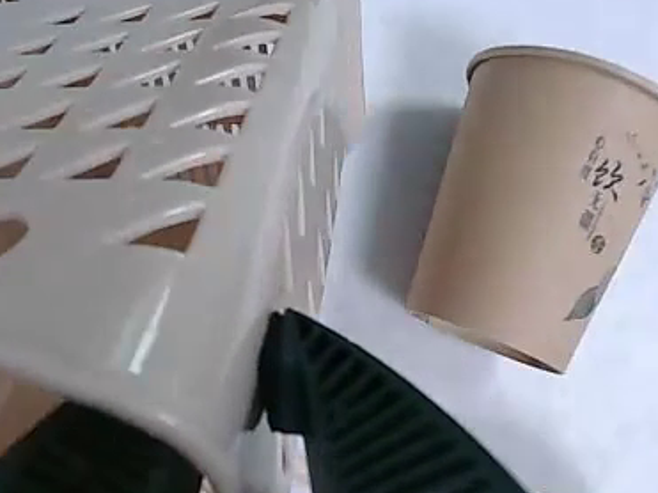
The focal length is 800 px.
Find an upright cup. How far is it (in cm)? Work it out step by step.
Position in the image: (550, 210)
Opposite edges: (449, 159), (629, 243)
Span in the image = sqrt((629 - 449)^2 + (243 - 159)^2) = 199 px
True span ≈ 6.0 cm
Distance = focal length * true span / span in the image = 800 * 6.0 / 199 = 24.1 cm
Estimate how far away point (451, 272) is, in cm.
24.7
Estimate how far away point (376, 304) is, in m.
0.28
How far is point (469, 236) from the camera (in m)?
0.25
